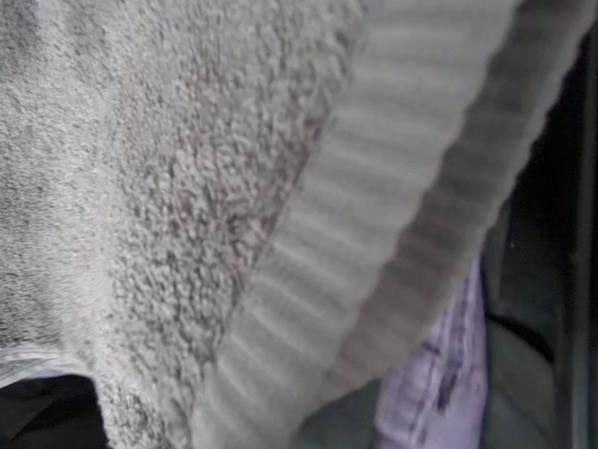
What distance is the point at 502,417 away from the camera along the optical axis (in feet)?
0.486

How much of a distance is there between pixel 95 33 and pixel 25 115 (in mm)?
52

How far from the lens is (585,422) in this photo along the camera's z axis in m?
0.114

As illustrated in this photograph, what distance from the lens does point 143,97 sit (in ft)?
0.300

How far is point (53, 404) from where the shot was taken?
24.3 centimetres

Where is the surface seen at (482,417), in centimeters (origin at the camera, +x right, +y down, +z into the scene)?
(6.9, 7.1, 15.3)

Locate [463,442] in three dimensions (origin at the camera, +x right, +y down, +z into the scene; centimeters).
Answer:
(6.1, 7.9, 15.0)

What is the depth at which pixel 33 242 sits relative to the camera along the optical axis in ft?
0.422

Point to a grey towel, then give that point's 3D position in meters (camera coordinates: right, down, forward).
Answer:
[66, 132], at (-0.084, -0.031, 0.112)

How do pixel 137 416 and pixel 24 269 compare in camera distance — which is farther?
pixel 24 269

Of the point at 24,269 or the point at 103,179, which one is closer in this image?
the point at 103,179

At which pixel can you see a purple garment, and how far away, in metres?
(436, 400), 0.142 metres

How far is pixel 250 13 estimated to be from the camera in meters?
0.074

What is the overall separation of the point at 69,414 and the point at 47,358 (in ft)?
0.494

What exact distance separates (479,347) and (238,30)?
135 millimetres

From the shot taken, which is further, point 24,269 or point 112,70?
point 24,269

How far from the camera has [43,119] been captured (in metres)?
0.118

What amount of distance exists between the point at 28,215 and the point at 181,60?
10.1cm

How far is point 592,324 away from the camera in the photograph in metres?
0.113
